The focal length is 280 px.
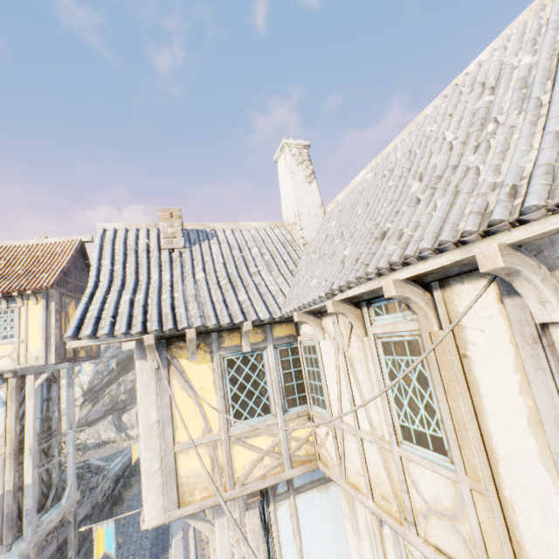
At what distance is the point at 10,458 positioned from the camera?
33.9ft

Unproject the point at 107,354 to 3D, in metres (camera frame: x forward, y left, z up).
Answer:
(41.84, 25.69, -11.18)

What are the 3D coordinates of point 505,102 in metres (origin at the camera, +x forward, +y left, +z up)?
(2.82, -2.28, 1.78)

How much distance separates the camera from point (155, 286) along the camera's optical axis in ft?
18.2

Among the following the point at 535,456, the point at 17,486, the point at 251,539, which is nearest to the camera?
the point at 535,456

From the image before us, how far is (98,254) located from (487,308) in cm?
690

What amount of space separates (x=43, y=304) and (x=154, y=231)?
7702mm

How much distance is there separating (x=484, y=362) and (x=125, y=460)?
23624 mm

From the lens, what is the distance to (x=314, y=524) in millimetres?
5719

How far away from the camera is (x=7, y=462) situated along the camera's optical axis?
33.8 ft

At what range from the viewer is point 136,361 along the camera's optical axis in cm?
489

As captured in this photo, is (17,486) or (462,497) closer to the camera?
(462,497)

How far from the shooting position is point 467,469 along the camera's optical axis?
257 cm

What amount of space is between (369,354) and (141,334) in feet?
11.7

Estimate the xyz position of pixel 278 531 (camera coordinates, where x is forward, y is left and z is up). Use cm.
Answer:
(548, 3, -494)

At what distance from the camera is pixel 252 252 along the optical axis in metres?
7.30

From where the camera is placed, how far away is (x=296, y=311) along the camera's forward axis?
16.0 feet

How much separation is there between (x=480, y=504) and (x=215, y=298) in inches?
183

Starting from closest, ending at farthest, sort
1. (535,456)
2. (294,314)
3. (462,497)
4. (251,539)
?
(535,456) < (462,497) < (294,314) < (251,539)

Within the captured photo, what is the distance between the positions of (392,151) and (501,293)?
4.30m

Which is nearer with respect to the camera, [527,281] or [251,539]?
[527,281]

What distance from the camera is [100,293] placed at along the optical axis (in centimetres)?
518

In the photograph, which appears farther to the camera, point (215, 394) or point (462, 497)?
point (215, 394)
